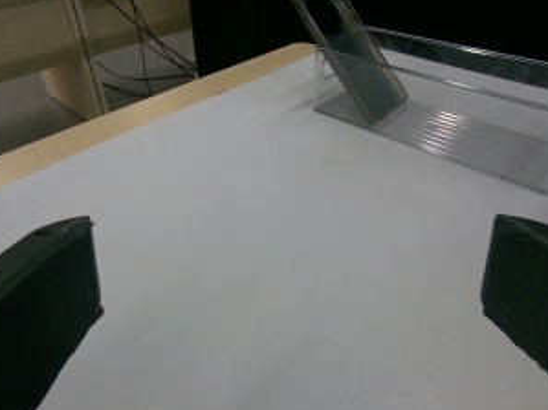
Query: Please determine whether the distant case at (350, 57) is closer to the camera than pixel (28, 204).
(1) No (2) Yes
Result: 1
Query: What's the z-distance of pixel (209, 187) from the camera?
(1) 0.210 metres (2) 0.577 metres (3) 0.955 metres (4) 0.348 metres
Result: 4
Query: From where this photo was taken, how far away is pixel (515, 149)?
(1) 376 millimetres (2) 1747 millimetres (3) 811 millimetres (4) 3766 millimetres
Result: 1
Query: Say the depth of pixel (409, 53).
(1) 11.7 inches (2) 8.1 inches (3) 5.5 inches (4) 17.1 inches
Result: 4
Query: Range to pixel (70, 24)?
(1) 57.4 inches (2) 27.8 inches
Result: 1
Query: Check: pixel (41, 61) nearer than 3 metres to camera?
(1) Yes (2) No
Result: 1
